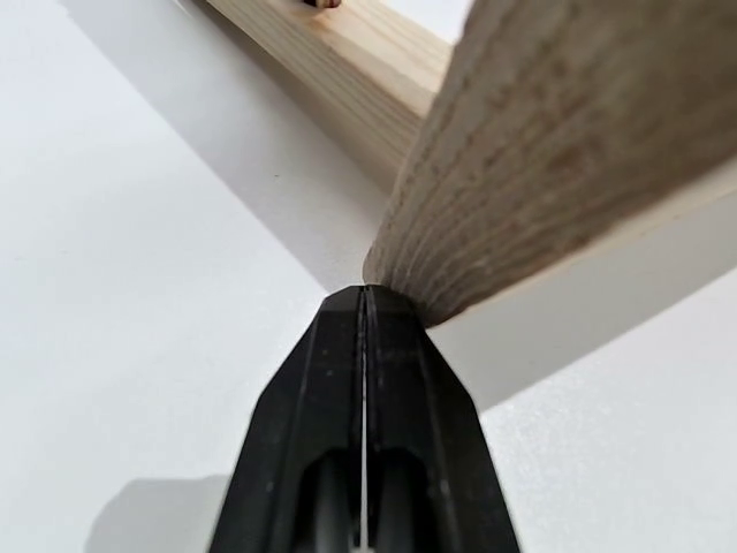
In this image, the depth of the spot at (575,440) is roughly 106 mm.
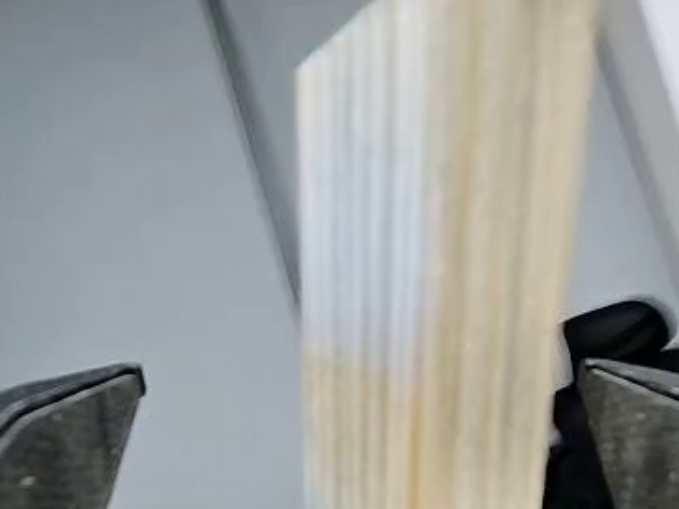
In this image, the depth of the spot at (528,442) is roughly 77 mm.
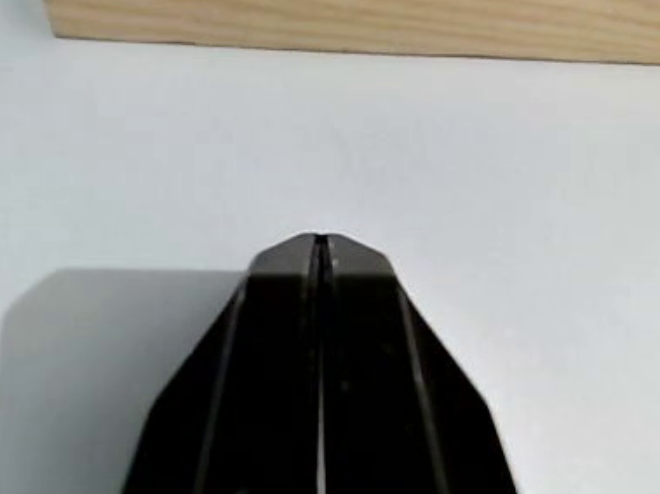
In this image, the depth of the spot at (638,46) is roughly 137 mm.
